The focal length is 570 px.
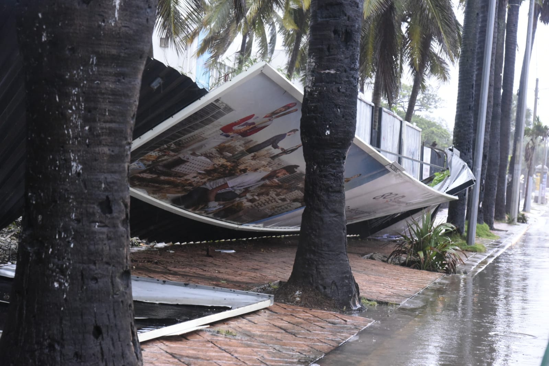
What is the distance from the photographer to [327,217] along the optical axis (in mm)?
6656

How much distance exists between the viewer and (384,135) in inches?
624

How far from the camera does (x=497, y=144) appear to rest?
21703mm

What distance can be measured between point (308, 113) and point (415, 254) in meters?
4.94

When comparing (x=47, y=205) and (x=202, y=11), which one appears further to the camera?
(x=202, y=11)

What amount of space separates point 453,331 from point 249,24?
20.2m

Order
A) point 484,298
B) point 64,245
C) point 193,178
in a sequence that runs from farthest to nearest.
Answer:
point 193,178
point 484,298
point 64,245

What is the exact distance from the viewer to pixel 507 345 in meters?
5.38

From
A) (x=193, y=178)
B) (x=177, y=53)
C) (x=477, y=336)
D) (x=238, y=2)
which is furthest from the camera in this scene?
(x=177, y=53)

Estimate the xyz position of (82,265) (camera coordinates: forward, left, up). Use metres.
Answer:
(2.92, 0.99, -0.42)

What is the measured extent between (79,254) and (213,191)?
277 inches

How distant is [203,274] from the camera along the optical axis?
26.9ft

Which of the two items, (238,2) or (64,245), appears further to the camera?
(238,2)

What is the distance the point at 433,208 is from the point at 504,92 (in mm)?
12106

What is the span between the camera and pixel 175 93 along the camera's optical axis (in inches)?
287

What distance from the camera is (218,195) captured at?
10.1 metres

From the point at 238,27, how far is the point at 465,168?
49.2ft

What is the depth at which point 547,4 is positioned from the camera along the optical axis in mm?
28234

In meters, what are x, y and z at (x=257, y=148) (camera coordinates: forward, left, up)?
(8.85, 0.26, 0.54)

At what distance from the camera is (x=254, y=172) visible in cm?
957

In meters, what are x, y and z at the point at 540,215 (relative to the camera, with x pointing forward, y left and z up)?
(40.44, -18.99, -2.29)

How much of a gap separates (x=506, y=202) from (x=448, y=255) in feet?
84.3

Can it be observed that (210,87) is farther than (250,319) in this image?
Yes
